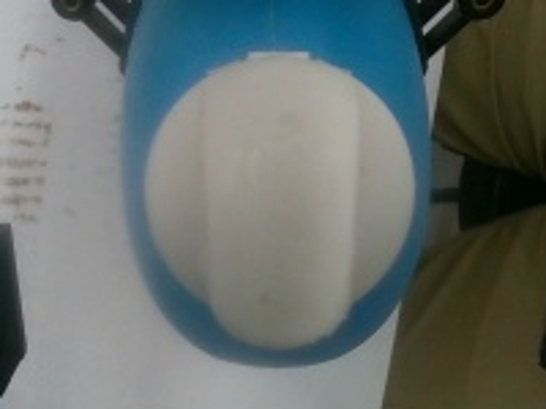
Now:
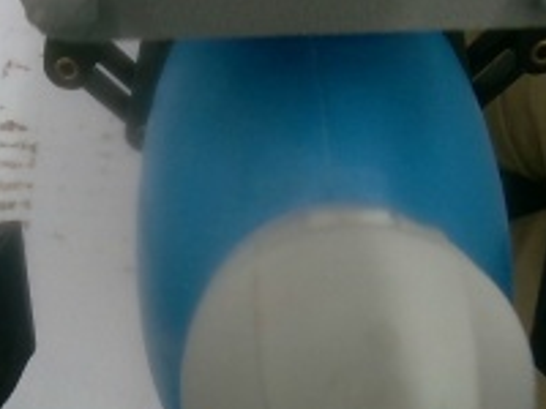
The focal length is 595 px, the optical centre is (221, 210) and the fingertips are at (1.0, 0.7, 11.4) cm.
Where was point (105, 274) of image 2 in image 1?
[112, 249]
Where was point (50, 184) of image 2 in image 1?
[63, 162]
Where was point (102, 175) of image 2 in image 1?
[112, 155]
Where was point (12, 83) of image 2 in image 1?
[29, 65]
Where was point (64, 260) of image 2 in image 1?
[75, 233]
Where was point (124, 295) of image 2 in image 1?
[130, 270]
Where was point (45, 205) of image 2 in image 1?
[57, 182]
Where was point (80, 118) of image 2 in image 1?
[92, 99]
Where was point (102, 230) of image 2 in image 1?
[111, 207]
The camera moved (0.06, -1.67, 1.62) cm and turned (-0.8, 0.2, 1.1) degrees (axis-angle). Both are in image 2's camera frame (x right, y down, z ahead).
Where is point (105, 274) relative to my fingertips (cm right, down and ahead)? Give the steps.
Match in image 1: (112, 249)
Lens distortion: small
Corrected for the turn = (112, 249) rotated by (0.8, -0.2, -1.1) degrees = (111, 243)
Disparity in y = 243 - 274 = -31 px
Pixels from centre = 243 - 210 = 33 px
Depth = (focal length * move down - pixels from centre * move ahead) / disparity = (595 * (-1.67) - 33 * 1.62) / (-31) = (-993.65 - 53.46) / (-31) = -1047.11 / (-31) = 33.8 cm
Right of the camera = (x - centre x) * depth / focal length = (105 - 221) * 33.8 / 595 = -6.6 cm
Down from the camera = (y - centre y) * depth / focal length = (274 - 210) * 33.8 / 595 = 3.6 cm
Offset = (right, down, depth) - fingertips = (-6.6, 3.6, 33.8) - (1.0, 0.7, 11.4) = (-7.6, 2.9, 22.4) cm
Is that point where the fingertips would close? no
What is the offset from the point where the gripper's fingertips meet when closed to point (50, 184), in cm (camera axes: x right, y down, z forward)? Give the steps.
Match in image 1: (63, 162)
Lens distortion: small
Corrected for the turn = (63, 162) rotated by (0.8, -0.2, -1.1) degrees = (60, 157)
Disparity in y = 157 - 184 = -27 px
Pixels from centre = 157 - 210 = -53 px
Depth = (focal length * move down - pixels from centre * move ahead) / disparity = (595 * (-1.67) - (-53) * 1.62) / (-27) = (-993.65 - (-85.86)) / (-27) = -907.79 / (-27) = 33.6 cm
Right of the camera = (x - centre x) * depth / focal length = (50 - 221) * 33.6 / 595 = -9.7 cm
Down from the camera = (y - centre y) * depth / focal length = (184 - 210) * 33.6 / 595 = -1.5 cm
Offset = (right, down, depth) - fingertips = (-9.7, -1.5, 33.6) - (1.0, 0.7, 11.4) = (-10.7, -2.2, 22.2) cm
Is that point where the fingertips would close? no
